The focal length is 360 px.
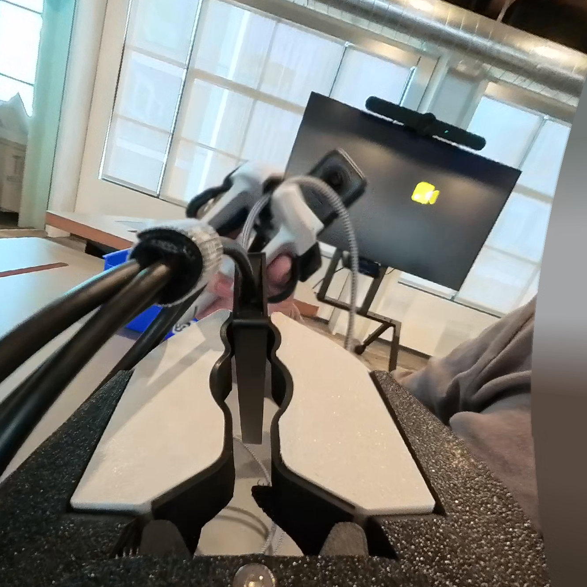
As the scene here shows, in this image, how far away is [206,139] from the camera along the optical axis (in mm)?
4195

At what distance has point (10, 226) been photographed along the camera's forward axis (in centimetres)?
358.1

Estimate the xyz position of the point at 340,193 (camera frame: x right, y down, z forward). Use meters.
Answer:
(0.035, -0.079, 0.316)

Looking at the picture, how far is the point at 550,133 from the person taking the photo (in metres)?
4.35

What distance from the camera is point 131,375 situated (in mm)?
86

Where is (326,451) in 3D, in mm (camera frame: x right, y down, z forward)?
(6, 32, 70)

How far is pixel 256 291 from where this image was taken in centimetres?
11.8

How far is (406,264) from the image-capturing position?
121.45 inches

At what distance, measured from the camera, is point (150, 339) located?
4.01 inches

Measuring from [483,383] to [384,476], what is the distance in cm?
30.4

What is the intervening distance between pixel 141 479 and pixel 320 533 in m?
0.04

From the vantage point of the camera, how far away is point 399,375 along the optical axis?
57.1 centimetres

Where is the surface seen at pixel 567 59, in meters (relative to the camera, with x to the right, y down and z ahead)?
(2.129, -1.803, 3.408)

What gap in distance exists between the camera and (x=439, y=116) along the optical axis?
4.04 meters

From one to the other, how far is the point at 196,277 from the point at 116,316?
0.068ft
